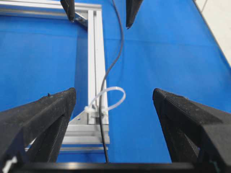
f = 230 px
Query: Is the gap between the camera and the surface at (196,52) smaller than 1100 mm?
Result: Yep.
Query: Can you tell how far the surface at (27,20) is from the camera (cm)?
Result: Around 50.4 cm.
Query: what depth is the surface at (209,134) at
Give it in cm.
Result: Around 7.9 cm.
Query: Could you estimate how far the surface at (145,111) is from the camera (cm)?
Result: Around 38.4 cm.
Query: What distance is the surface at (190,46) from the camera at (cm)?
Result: Around 53.0 cm.
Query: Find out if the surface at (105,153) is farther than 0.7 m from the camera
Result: Nope.
